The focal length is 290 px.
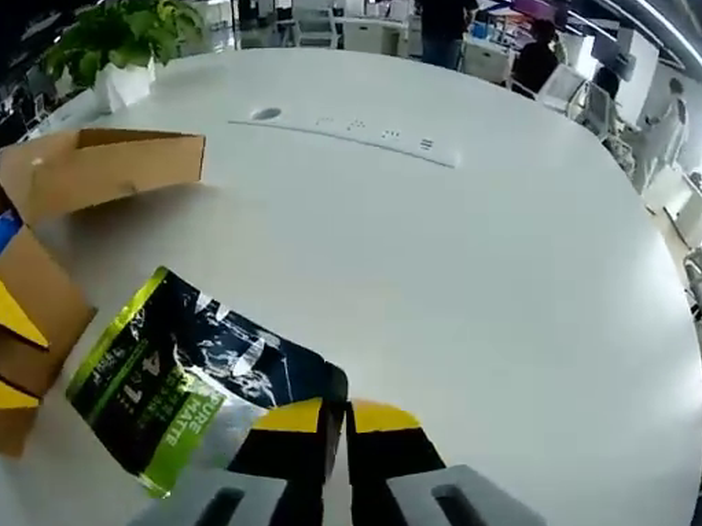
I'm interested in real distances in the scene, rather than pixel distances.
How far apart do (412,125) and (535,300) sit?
264mm

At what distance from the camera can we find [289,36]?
2534mm

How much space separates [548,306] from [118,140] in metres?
0.453

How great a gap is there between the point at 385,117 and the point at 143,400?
39.1 cm

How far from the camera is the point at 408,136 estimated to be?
1.041 feet

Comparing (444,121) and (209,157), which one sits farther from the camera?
(444,121)

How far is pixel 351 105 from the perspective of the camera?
0.374 m

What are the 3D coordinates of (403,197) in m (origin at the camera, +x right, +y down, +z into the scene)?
(0.044, -0.056, 0.239)

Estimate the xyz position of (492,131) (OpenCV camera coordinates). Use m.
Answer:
(0.217, -0.202, 0.371)

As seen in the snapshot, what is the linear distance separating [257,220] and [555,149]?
49.1 centimetres

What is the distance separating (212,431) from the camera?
0.113 metres

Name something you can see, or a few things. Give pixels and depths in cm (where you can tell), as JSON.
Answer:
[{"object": "round white table", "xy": [499, 264], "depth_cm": 19.9}, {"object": "open cardboard shoe box", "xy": [39, 245]}, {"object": "soft black-and-green pouch", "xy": [177, 375], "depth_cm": 12.8}]

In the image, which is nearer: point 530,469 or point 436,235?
point 530,469

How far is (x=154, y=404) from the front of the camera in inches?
4.50

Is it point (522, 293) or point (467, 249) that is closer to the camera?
point (522, 293)

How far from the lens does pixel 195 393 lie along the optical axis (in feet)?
0.405

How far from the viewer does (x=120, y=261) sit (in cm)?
17.6

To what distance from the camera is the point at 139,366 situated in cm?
12.6
